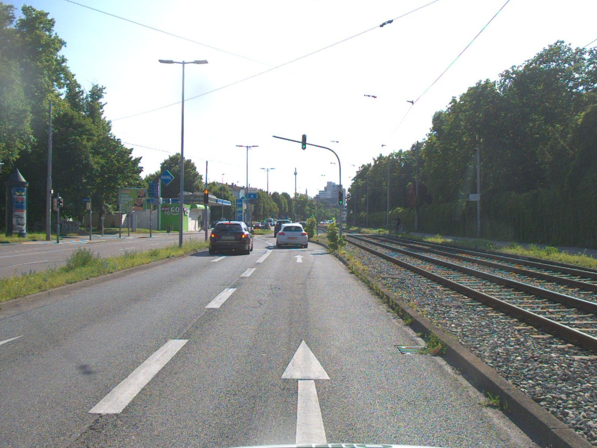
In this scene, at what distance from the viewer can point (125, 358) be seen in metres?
7.06

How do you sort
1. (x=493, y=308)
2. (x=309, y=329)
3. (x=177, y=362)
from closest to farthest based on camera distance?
(x=177, y=362) → (x=309, y=329) → (x=493, y=308)

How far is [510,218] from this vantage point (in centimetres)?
4052

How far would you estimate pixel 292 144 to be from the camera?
3663 cm

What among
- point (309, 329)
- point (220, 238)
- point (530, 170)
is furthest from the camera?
point (530, 170)

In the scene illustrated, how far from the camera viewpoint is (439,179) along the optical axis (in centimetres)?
6649

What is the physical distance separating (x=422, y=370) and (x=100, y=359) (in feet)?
12.1

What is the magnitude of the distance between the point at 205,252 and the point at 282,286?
1660cm

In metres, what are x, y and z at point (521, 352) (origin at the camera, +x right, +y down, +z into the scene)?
(2.66, 1.46, 7.14)

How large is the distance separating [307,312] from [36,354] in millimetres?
4719

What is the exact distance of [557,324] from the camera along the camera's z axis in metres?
9.92

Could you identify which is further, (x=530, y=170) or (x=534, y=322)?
(x=530, y=170)

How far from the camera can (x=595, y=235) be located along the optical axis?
95.7ft

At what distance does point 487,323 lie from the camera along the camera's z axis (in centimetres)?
934

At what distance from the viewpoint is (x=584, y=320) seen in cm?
998

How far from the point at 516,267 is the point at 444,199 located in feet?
140

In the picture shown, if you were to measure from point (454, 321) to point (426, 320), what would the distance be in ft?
1.94

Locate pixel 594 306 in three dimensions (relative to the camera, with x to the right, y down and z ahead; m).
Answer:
(5.69, 1.52, 11.49)

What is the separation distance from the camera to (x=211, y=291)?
13970 mm

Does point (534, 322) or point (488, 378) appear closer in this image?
point (488, 378)

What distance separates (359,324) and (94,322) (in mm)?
4123

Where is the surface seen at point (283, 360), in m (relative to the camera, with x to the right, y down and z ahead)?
(-0.18, 1.52, 7.08)
